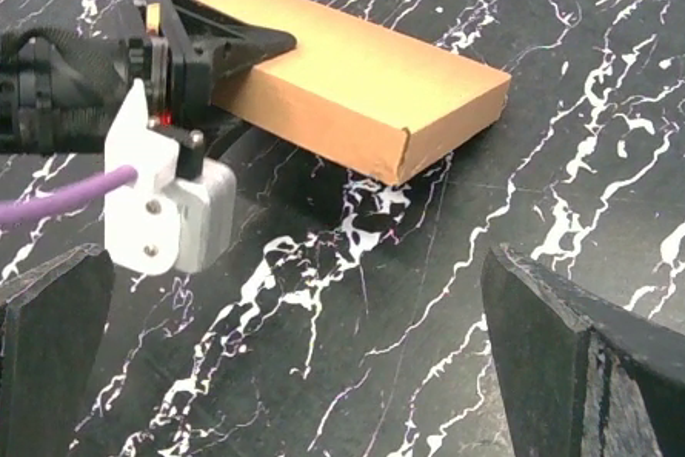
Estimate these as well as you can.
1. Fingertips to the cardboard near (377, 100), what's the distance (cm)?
Roughly 20.3cm.
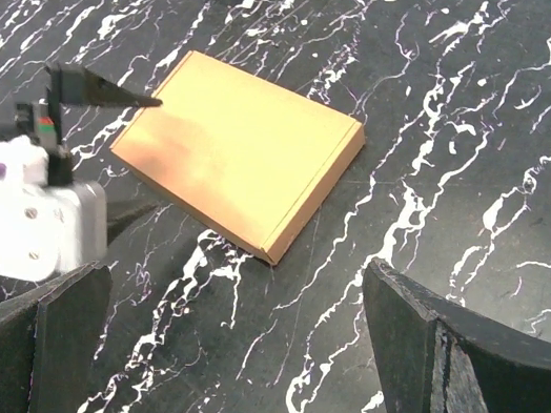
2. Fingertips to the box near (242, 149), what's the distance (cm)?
Roughly 25.0cm.
